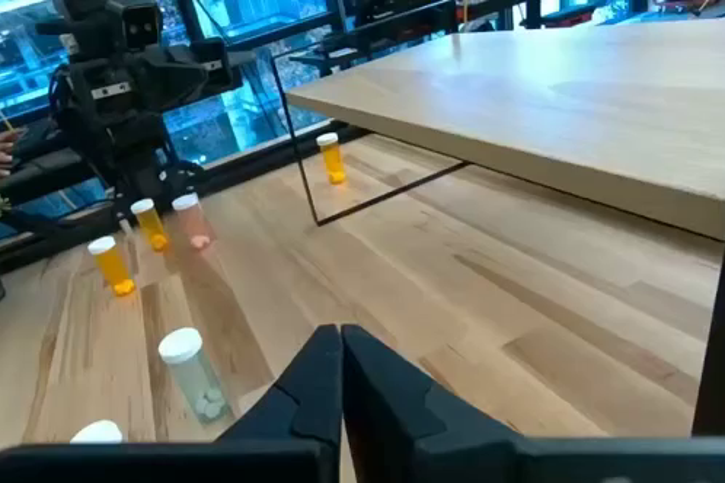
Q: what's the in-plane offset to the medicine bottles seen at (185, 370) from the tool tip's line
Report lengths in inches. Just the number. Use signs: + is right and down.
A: (-3.2, 4.2)
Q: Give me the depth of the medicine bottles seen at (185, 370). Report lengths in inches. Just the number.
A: 11.3
